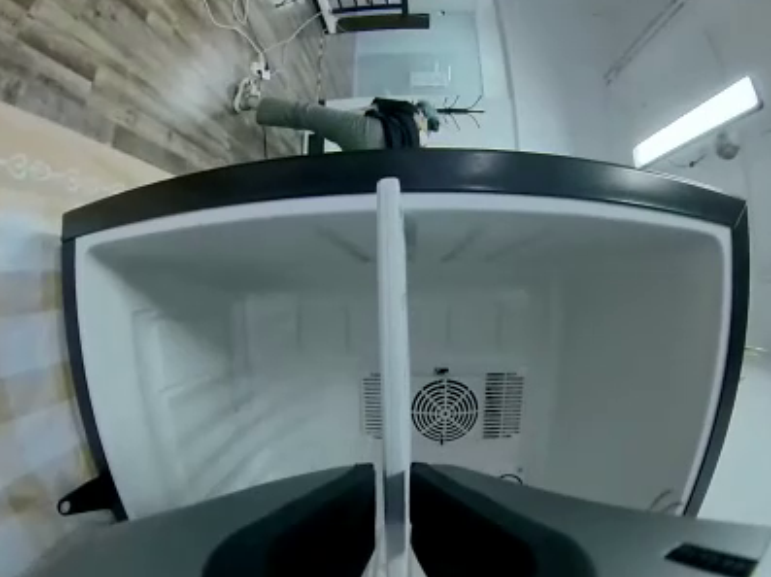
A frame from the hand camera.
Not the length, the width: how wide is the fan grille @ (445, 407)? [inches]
3.2
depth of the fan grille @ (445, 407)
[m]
0.345
